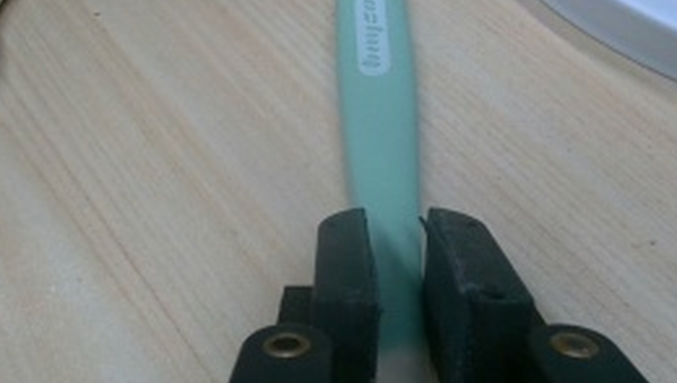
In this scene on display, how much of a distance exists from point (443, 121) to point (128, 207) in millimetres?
73

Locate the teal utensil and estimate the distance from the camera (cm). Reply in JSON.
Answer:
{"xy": [378, 76], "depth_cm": 12.6}

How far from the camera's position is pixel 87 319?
11.6 cm

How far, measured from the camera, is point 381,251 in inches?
3.74

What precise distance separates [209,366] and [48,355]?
3.4 cm

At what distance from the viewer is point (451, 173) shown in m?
0.124

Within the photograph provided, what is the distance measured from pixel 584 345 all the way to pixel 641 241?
0.056 m

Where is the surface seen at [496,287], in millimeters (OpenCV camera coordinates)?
(21, 13, 73)

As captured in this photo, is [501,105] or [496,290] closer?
[496,290]

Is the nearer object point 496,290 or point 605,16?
point 496,290

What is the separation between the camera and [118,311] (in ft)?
0.381

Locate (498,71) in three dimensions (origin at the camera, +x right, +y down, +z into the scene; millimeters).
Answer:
(38, -28, 134)

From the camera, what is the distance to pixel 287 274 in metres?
0.116

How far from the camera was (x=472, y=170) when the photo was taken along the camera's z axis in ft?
0.406

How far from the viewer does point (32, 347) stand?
4.49 inches

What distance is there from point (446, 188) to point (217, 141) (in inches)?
2.09

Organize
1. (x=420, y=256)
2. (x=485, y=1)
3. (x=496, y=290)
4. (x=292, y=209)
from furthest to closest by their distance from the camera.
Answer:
(x=485, y=1) > (x=292, y=209) > (x=420, y=256) > (x=496, y=290)

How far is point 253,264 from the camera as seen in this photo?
0.118 m
